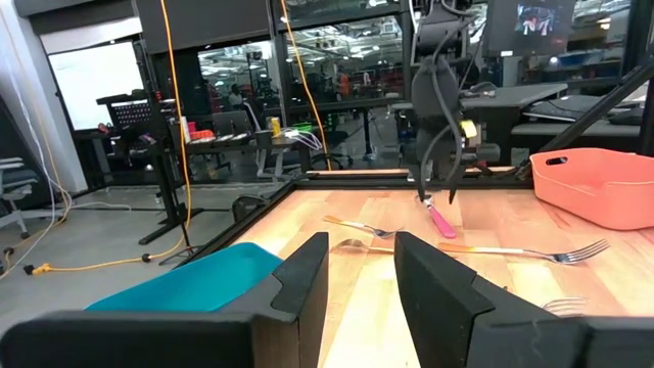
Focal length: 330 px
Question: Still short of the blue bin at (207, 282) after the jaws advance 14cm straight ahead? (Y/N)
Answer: Y.

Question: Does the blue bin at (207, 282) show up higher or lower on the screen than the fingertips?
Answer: Lower.

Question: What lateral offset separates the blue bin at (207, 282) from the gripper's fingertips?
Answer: Left by 6.6in.

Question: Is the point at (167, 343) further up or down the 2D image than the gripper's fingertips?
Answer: Down.

